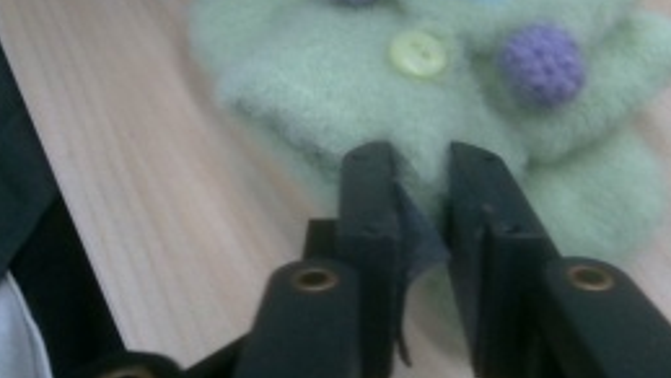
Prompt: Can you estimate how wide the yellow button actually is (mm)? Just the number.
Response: 10

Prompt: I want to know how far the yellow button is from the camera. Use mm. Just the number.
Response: 100

